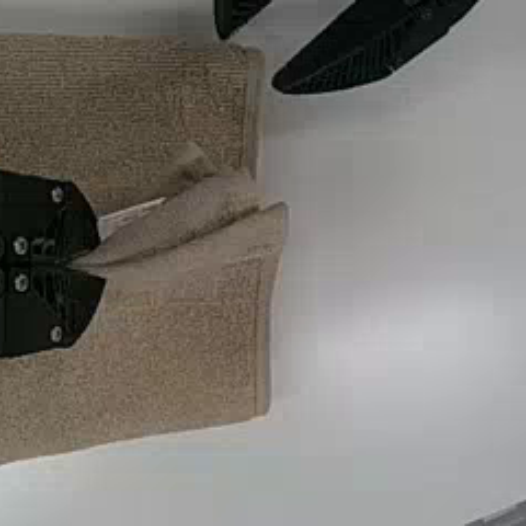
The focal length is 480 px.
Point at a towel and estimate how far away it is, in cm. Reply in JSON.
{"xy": [73, 108], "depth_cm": 22.5}
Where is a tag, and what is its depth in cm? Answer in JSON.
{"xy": [112, 222], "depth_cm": 23.7}
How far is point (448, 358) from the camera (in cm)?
37.4
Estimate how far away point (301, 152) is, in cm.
28.4
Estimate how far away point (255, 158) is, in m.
0.259
